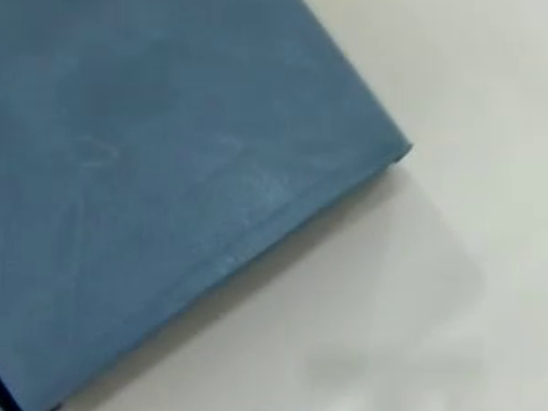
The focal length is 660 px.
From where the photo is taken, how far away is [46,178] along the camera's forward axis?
0.959 feet

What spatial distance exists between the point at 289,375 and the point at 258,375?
16 millimetres

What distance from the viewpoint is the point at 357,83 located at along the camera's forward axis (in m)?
0.29

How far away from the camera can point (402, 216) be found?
1.113 feet

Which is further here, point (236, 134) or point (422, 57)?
point (422, 57)

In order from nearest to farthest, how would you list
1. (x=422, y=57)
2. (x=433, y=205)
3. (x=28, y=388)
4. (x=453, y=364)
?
(x=28, y=388) → (x=453, y=364) → (x=433, y=205) → (x=422, y=57)

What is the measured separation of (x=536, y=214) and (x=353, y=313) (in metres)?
0.11

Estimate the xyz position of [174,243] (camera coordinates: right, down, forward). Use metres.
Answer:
(-0.043, 0.016, 0.287)

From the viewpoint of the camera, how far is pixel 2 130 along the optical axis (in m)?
0.29

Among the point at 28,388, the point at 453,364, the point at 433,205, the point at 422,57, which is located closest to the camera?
the point at 28,388

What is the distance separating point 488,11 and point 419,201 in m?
0.12

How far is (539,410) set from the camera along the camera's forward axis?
29.8cm

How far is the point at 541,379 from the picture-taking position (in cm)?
30.2

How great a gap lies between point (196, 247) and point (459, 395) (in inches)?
5.78

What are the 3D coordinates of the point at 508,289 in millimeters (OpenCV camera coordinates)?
(118, 41, 318)

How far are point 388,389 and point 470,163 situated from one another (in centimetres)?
12.6

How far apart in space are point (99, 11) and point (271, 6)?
3.16 inches

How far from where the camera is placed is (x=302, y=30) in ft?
0.96

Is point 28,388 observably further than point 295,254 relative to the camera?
No

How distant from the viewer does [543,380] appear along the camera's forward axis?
0.30 m

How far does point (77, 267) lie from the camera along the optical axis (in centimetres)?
28.8

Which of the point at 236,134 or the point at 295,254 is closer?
the point at 236,134

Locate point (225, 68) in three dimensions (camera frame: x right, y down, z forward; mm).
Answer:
(-22, -61, 293)
